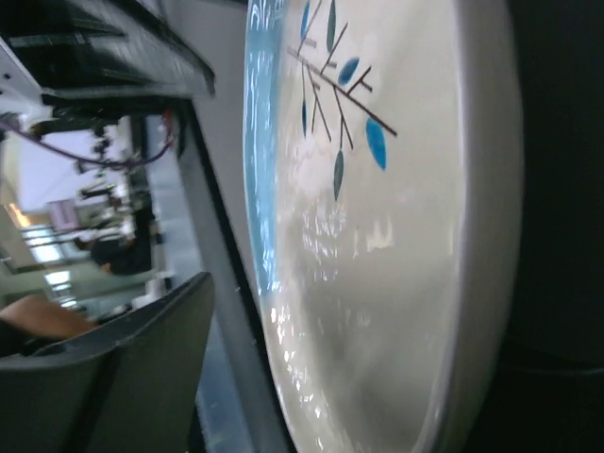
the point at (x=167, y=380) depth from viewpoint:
94 millimeters
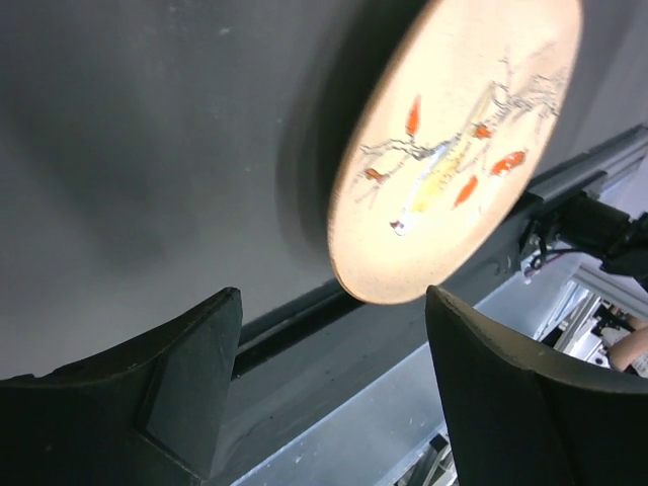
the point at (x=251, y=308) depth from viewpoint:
212 millimeters
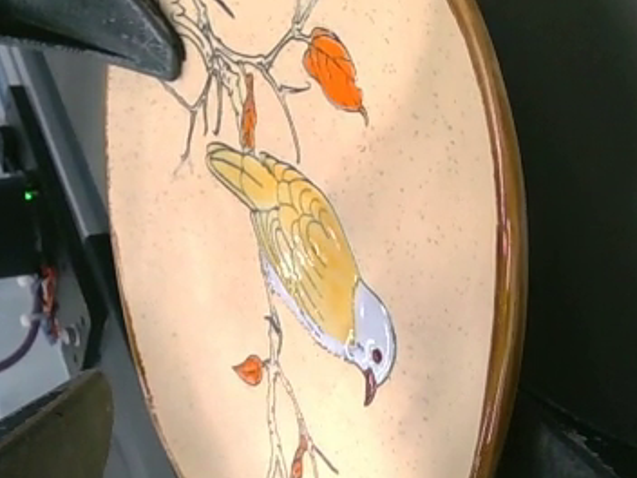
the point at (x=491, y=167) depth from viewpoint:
115 millimeters
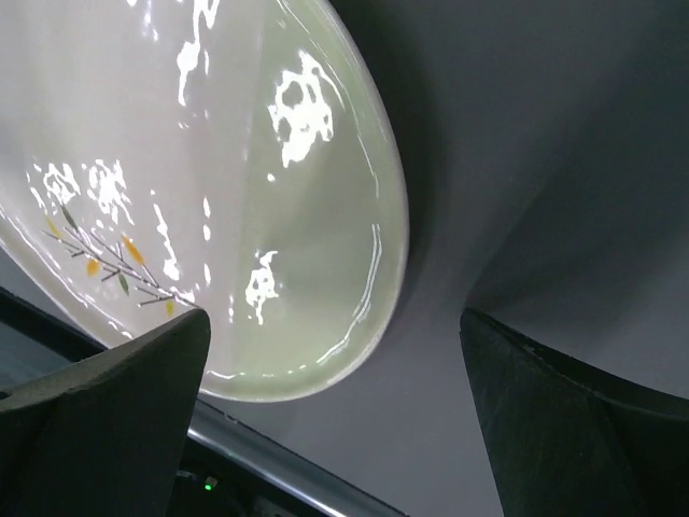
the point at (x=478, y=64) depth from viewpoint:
106 millimeters
